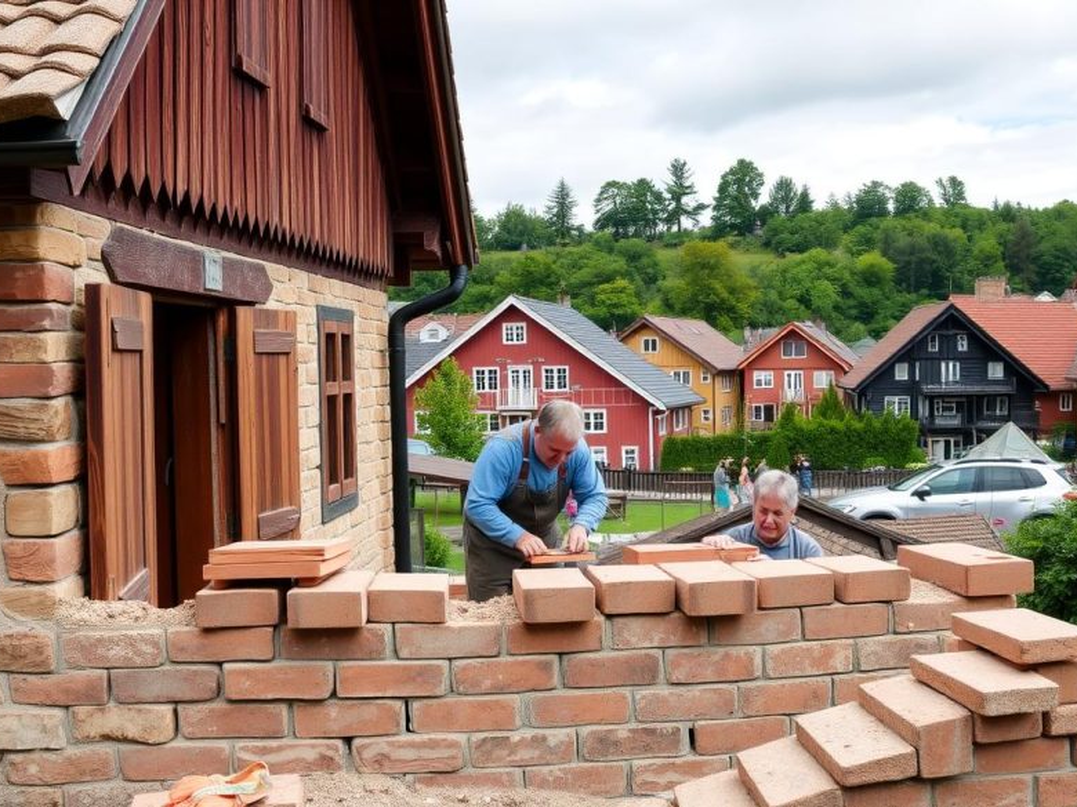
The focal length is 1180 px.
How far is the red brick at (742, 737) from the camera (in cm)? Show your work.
Edge pixels: (693, 737), (792, 730)
Actual size: about 33.2 cm
Size in pixels = sqrt((792 - 693)^2 + (737 - 730)^2) = 99 px
Depth = focal length * actual size / size in pixels = 1180 * 33.2 / 99 = 395.7 cm
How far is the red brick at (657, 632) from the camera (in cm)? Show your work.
Edge pixels: (608, 633), (706, 627)
Actual size: about 32.4 cm
Size in pixels = sqrt((706 - 608)^2 + (633 - 627)^2) = 98 px
Depth = focal length * actual size / size in pixels = 1180 * 32.4 / 98 = 390.1 cm
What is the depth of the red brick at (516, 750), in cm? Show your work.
Edge pixels: (469, 751), (576, 745)
Actual size: about 34.5 cm
Size in pixels = sqrt((576 - 469)^2 + (751 - 745)^2) = 107 px
Depth = focal length * actual size / size in pixels = 1180 * 34.5 / 107 = 380.5 cm
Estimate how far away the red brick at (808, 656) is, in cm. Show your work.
Edge pixels: (763, 661), (853, 655)
Actual size: about 30.5 cm
Size in pixels = sqrt((853 - 763)^2 + (661 - 655)^2) = 90 px
Depth = focal length * actual size / size in pixels = 1180 * 30.5 / 90 = 399.9 cm
